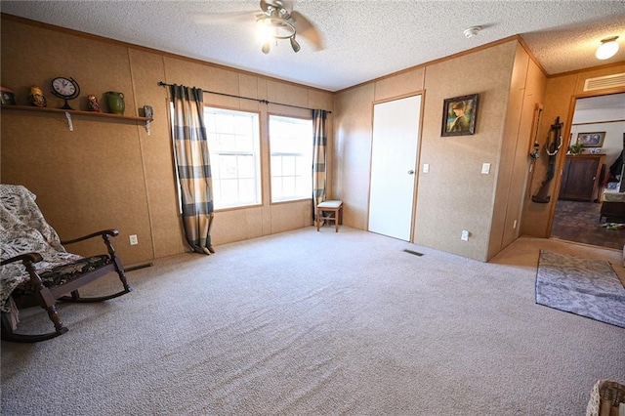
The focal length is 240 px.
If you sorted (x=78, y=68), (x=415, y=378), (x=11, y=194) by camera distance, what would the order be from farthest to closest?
(x=78, y=68) > (x=11, y=194) > (x=415, y=378)

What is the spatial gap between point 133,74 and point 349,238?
3509 millimetres

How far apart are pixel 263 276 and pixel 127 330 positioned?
1.20 meters

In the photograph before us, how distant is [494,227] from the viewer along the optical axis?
299 centimetres

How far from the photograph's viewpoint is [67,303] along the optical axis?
2.13 m

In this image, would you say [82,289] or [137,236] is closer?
[82,289]

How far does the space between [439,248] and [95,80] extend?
4560 millimetres

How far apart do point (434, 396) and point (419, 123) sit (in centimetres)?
315

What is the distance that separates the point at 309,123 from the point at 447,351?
3.84 metres

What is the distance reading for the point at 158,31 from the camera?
2.44 metres

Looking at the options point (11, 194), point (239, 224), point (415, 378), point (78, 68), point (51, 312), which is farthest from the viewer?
point (239, 224)

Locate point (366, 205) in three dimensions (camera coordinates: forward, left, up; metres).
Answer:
(4.30, -0.96, 0.04)

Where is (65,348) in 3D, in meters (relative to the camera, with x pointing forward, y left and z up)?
(1.63, 1.66, -0.94)

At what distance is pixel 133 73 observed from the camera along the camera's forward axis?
2.75 metres

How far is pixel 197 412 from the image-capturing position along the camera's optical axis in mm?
1218

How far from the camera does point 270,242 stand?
12.3 ft

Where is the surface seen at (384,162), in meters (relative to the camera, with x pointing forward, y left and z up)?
(3.93, -1.16, 0.74)

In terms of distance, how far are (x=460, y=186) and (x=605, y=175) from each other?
7726 millimetres

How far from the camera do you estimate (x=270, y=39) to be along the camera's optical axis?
2580 mm

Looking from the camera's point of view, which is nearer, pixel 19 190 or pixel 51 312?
pixel 51 312

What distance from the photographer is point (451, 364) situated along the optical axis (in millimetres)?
1504

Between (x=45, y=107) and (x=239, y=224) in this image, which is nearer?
(x=45, y=107)

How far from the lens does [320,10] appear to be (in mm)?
2064
